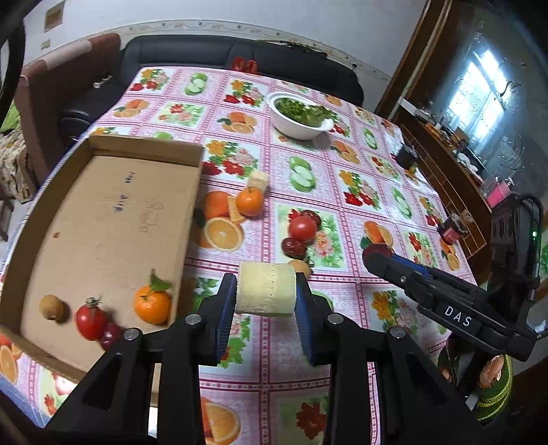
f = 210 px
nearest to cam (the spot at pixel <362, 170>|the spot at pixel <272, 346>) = spot at pixel <272, 346>
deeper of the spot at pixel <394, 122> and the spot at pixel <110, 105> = spot at pixel <394, 122>
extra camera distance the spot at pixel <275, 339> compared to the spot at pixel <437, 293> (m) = 0.10
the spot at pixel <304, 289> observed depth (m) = 0.10
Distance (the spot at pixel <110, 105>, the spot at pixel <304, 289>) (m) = 1.43
